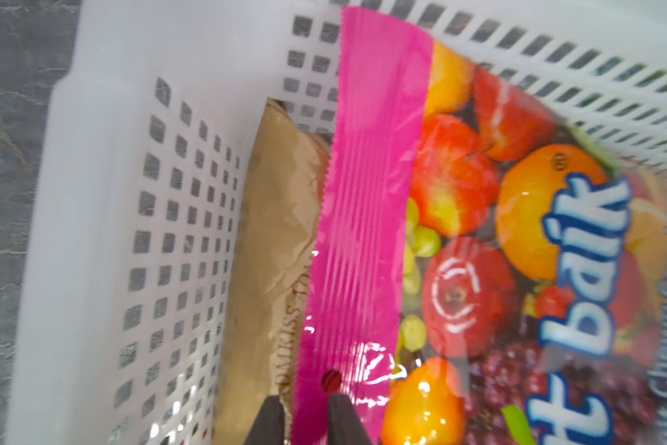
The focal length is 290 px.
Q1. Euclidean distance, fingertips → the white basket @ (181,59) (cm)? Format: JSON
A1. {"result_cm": 11}

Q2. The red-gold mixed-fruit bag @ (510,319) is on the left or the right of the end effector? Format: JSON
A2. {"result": "right"}

